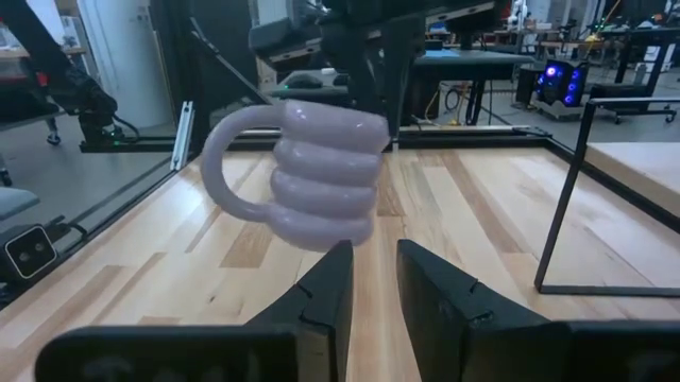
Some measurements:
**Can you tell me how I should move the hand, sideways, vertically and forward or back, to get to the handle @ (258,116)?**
Left: 6.4 cm / up: 2.4 cm / forward: 12.9 cm

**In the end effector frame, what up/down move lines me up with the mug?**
Up: 0.7 cm

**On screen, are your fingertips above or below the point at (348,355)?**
Above

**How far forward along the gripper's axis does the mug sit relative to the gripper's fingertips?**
12.6 cm

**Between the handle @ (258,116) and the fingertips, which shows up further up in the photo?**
The handle @ (258,116)

